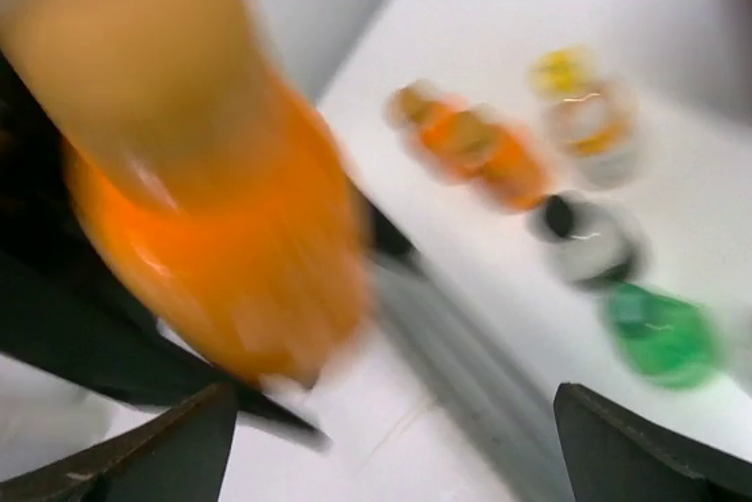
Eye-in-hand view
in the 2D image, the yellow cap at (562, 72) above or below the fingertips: above
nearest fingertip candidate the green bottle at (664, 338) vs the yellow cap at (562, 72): green bottle
